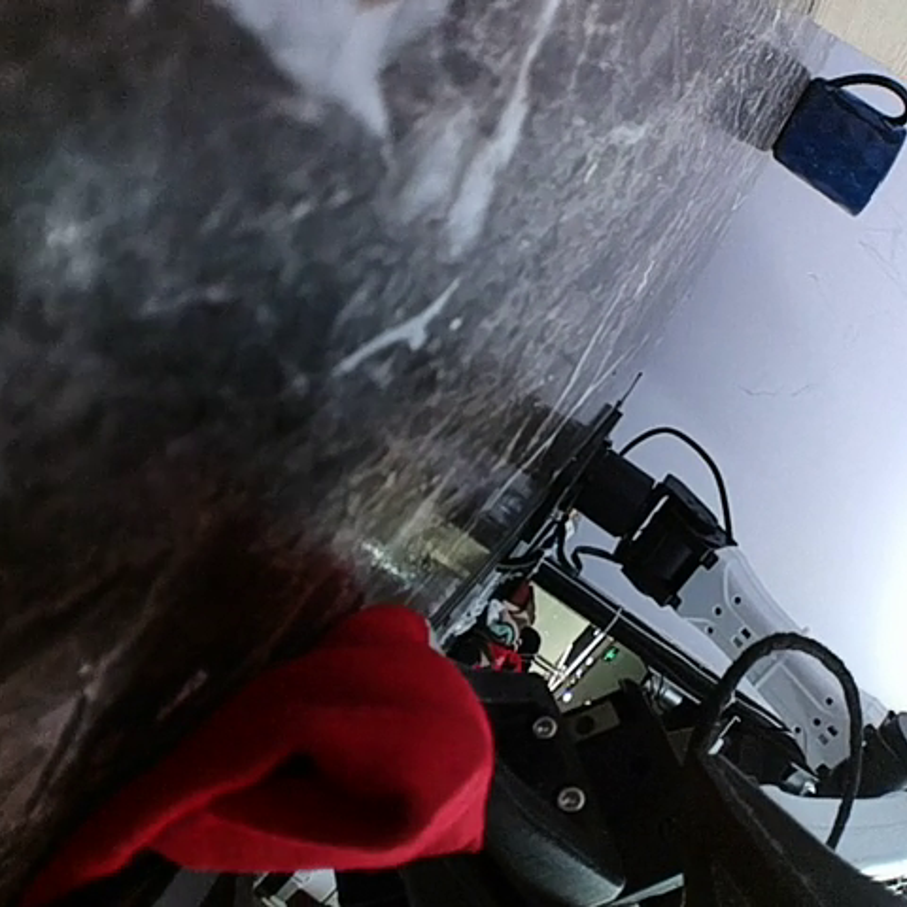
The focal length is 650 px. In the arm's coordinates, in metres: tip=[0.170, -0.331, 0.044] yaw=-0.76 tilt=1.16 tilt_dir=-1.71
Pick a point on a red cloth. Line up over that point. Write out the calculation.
Red cloth: at (348, 760)
Spot straight below the gripper: (287, 662)
Gap right in the image ~ -0.001 m
Gap up in the image ~ 0.024 m, after correcting for the viewing angle (in raw pixels, the point is below the landing spot)
Image right, in the arm's axes = (cos(yaw), sin(yaw)) = (cos(-0.76), sin(-0.76)) = (0.725, -0.689)
Image up, in the arm's axes = (-sin(yaw), cos(yaw)) = (0.689, 0.725)
Move = gap right * image right + gap up * image up = -0.001 * (0.725, -0.689) + 0.024 * (0.689, 0.725) = (0.016, 0.018) m
Goal = tip + move = (0.170, -0.331) + (0.016, 0.018) = (0.186, -0.313) m
Length of the move = sqrt(0.016**2 + 0.018**2) = 0.024 m
Lined up to begin with (within 0.02 m)? 0.024 >= 0.02, so no
